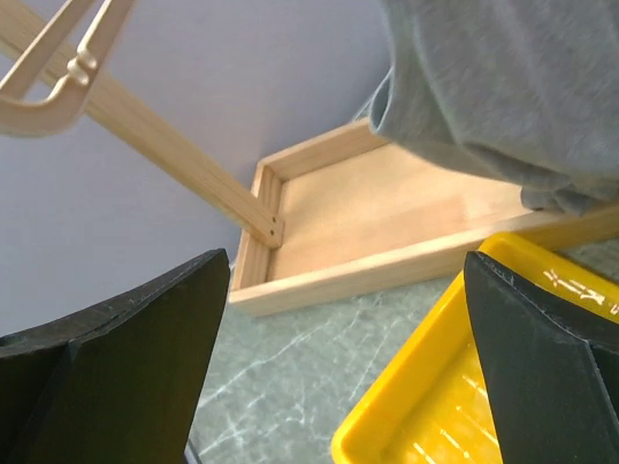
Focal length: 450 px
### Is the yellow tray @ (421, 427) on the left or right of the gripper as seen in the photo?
From what I can see, right.

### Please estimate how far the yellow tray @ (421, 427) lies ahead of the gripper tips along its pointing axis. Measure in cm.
Around 2.7 centimeters forward.

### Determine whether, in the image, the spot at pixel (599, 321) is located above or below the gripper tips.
In the image, the spot at pixel (599, 321) is below the gripper tips.

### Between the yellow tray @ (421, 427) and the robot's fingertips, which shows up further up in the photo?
The robot's fingertips are further up in the photo.

